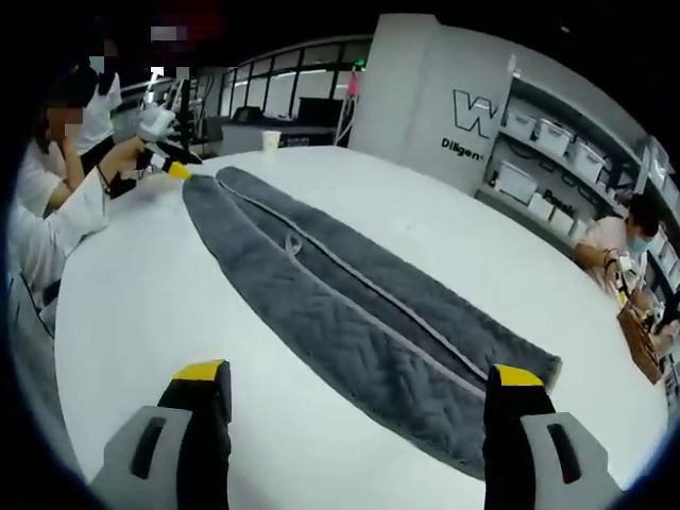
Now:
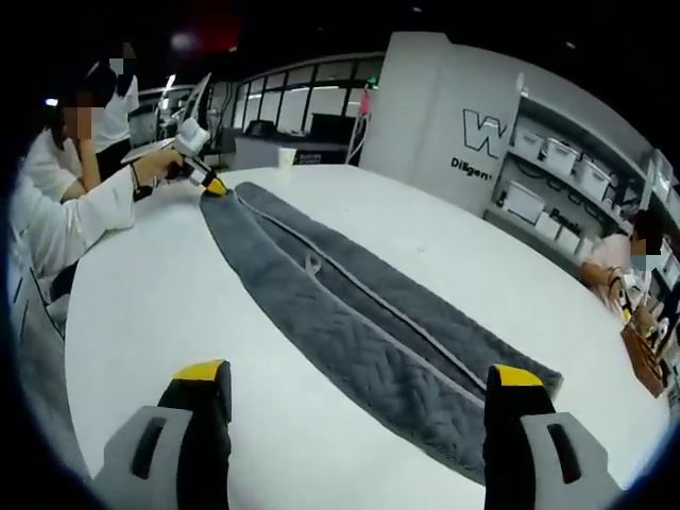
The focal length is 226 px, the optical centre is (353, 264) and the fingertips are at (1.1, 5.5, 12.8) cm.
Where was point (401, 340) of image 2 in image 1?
[387, 322]
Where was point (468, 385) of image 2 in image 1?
[460, 370]
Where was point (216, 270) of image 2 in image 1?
[197, 258]
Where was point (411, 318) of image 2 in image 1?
[398, 298]
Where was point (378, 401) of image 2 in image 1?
[362, 389]
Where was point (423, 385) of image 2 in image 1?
[411, 371]
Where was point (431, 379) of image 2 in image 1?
[420, 365]
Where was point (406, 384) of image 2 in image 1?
[392, 370]
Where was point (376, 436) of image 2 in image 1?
[365, 430]
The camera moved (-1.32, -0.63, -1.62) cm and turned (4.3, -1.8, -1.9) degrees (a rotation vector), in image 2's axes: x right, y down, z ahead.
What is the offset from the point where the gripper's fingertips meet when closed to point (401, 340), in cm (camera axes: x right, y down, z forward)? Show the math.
Same point in image 1: (387, 322)
Lens distortion: small
Without the rotation = (387, 322) rotated by (-4.3, 1.8, 1.9) degrees = (393, 342)
Disparity in x = 393 − 401 = -8 px, too small to triangulate
Estimated depth ≈ 22.9 cm
Right of the camera ≈ 5.2 cm
Down from the camera ≈ 8.1 cm
From the fingertips = (right, down, depth) − fingertips = (5.2, 8.1, 22.9) − (1.1, 5.5, 12.8) = (4.1, 2.6, 10.1) cm
Between the fingers? no
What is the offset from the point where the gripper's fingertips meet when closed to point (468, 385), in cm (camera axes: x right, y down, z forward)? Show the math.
Same point in image 1: (460, 370)
Lens distortion: too large to triangulate
Estimated depth ≈ 18.6 cm
Right of the camera ≈ 11.8 cm
Down from the camera ≈ 12.4 cm
From the fingertips = (right, down, depth) − fingertips = (11.8, 12.4, 18.6) − (1.1, 5.5, 12.8) = (10.7, 6.9, 5.8) cm
Between the fingers? no
